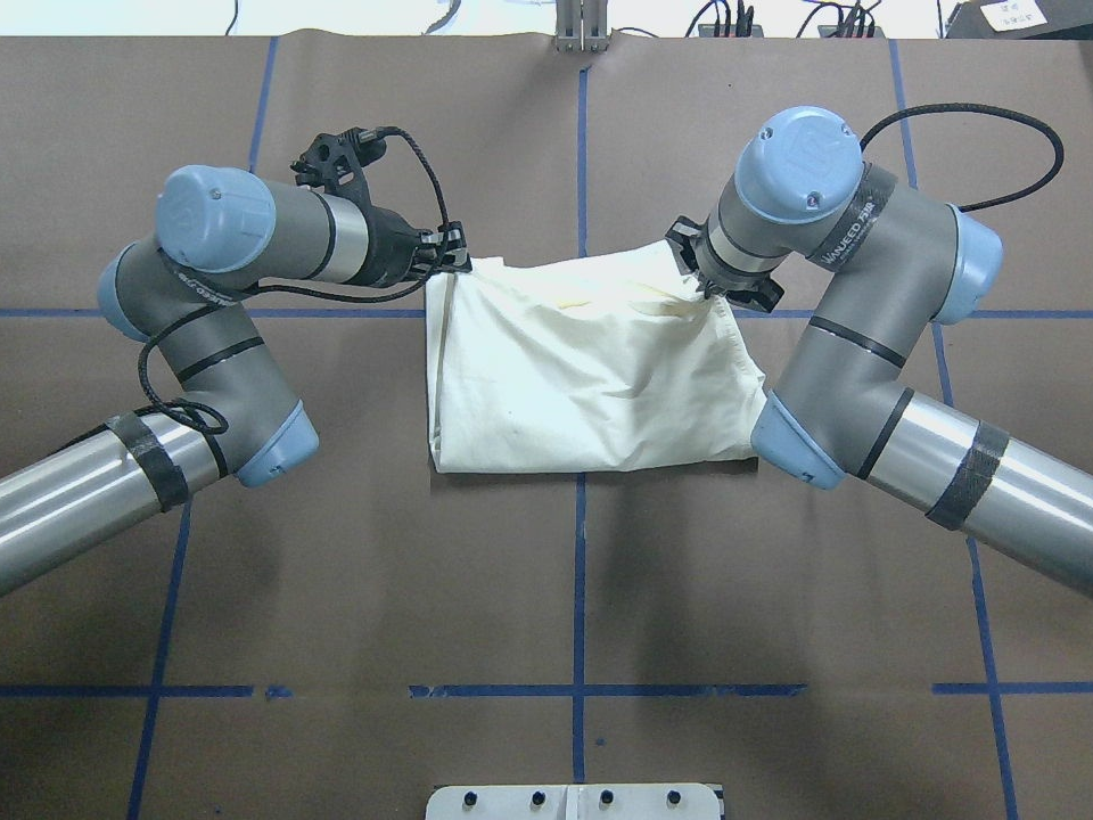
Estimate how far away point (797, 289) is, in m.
0.91
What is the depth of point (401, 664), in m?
0.76
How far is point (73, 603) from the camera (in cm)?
78.2
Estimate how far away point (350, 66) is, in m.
1.02
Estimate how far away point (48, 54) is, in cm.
102.4
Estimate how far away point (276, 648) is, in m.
0.77
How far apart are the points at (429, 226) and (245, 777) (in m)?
0.60
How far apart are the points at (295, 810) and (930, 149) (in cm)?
99.9
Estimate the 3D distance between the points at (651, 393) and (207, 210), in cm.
45.8
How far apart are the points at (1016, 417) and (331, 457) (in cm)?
73.1
